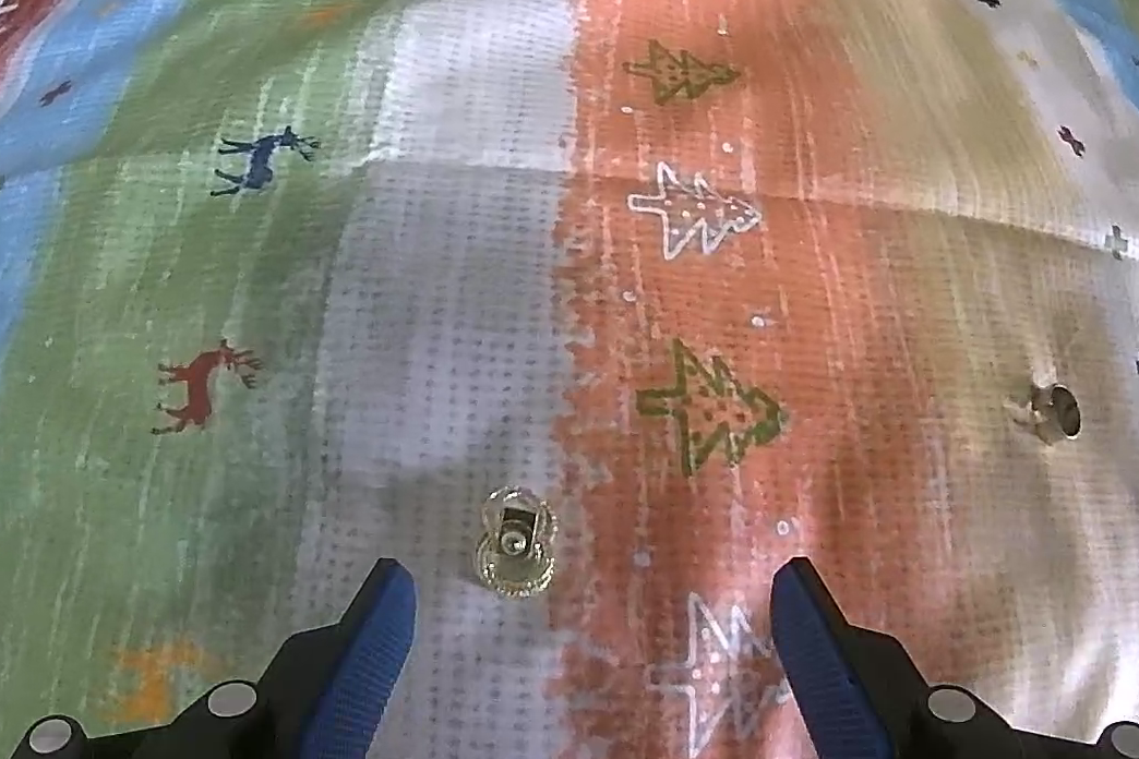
End to end, the tiny charm @ (515, 554) spans about 2.6 centimetres.
The tiny charm @ (515, 554) has a width of 1.8 centimetres.
Along the camera's viewing axis, the tiny charm @ (515, 554) is 15.6 centimetres out.
The range from the camera to the bedspread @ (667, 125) is 21.5 centimetres.
